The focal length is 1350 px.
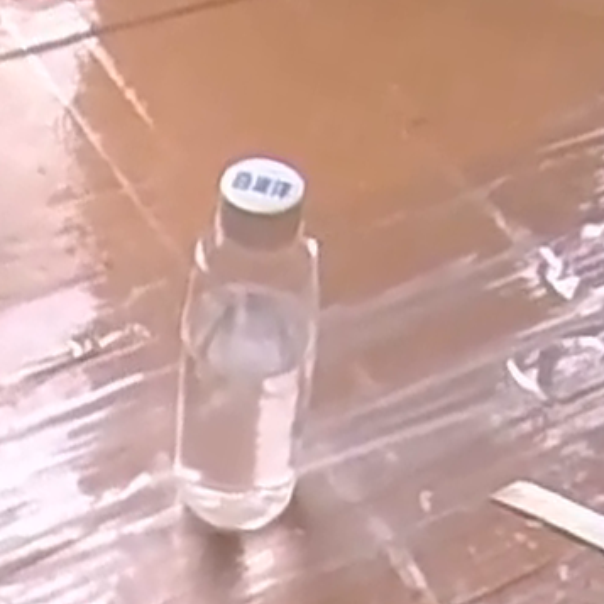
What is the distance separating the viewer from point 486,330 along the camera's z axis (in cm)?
75.0

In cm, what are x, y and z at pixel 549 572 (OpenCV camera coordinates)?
(11.6, 12.8, 63.8)

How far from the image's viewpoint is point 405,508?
65.7cm

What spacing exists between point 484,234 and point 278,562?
0.28 metres

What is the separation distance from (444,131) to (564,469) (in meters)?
0.28

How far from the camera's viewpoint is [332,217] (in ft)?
2.60

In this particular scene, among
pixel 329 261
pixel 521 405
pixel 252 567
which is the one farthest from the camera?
pixel 329 261

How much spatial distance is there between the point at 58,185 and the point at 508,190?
274 millimetres

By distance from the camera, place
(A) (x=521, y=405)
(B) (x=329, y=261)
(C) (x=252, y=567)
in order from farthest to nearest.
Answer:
(B) (x=329, y=261), (A) (x=521, y=405), (C) (x=252, y=567)

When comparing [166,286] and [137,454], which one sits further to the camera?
[166,286]

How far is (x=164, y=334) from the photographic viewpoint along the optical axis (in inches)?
29.12

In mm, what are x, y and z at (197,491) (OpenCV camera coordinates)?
(-49, 89, 633)

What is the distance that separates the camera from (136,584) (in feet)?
2.00

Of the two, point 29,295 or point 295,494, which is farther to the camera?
point 29,295

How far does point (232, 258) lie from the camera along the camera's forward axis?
20.90 inches

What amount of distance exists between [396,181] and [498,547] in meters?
0.27

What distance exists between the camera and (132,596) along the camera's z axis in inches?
23.85

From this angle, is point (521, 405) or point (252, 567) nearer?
point (252, 567)

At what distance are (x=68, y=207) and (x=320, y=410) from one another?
0.21 metres

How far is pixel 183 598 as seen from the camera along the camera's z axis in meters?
0.61

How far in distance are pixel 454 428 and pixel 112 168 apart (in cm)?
28.0

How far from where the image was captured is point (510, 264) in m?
0.80

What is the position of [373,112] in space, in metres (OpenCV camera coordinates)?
(0.045, -0.122, 0.878)
